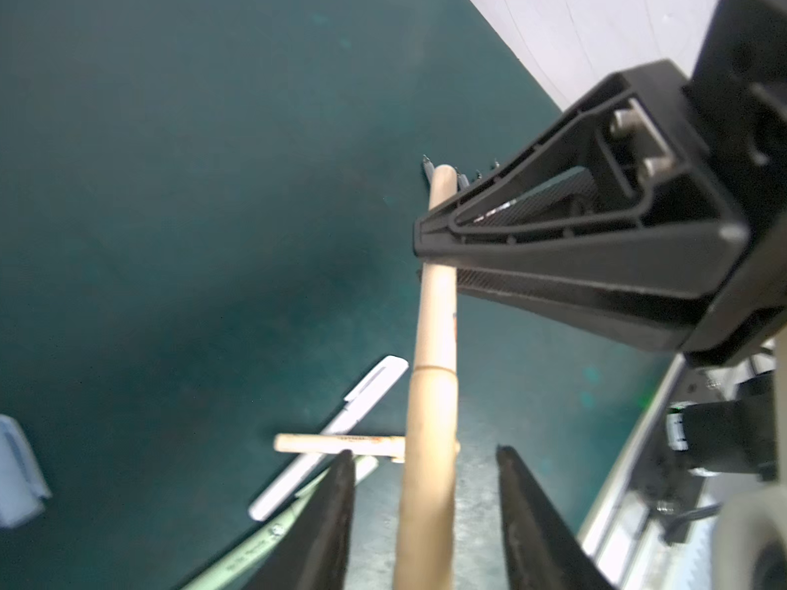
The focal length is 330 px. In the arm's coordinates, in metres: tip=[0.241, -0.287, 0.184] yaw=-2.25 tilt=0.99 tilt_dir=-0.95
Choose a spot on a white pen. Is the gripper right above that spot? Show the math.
White pen: pixel (389, 369)
Going straight down, the gripper lands at: (422, 473)
Error right in the picture ≈ 0.039 m, ignoring height (the point only appears left of the landing spot because of the viewpoint)
Error up in the picture ≈ 0.066 m
Picture right, in the arm's axes = (cos(yaw), sin(yaw)) = (cos(-2.25), sin(-2.25)) = (-0.628, -0.778)
Picture up, in the arm's axes = (-sin(yaw), cos(yaw)) = (0.778, -0.628)
Move = error right × picture right + error up × picture up = 0.039 × (-0.628, -0.778) + 0.066 × (0.778, -0.628) = (0.027, -0.072) m
Target = tip + move = (0.241, -0.287) + (0.027, -0.072) = (0.268, -0.359) m
Length of the move = √(0.027² + (-0.072)²) = 0.077 m
Lined up (within 0.02 m)? 0.077 ≥ 0.02, so no
